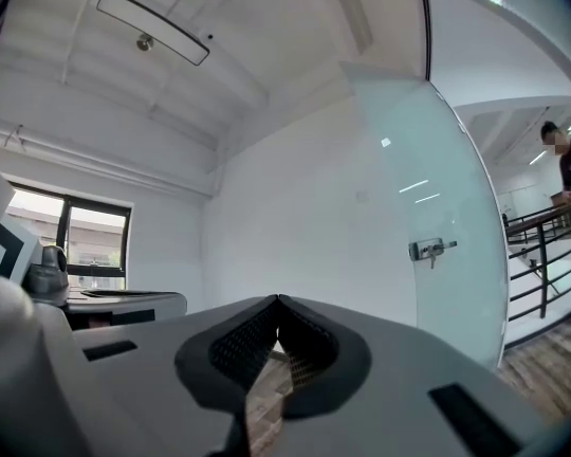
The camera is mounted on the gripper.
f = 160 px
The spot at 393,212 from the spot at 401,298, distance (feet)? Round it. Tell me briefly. 2 feet or so.
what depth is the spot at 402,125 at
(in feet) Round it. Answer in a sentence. It's roughly 2 feet from the lens.
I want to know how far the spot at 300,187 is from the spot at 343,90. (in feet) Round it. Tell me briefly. Just about 4 feet.
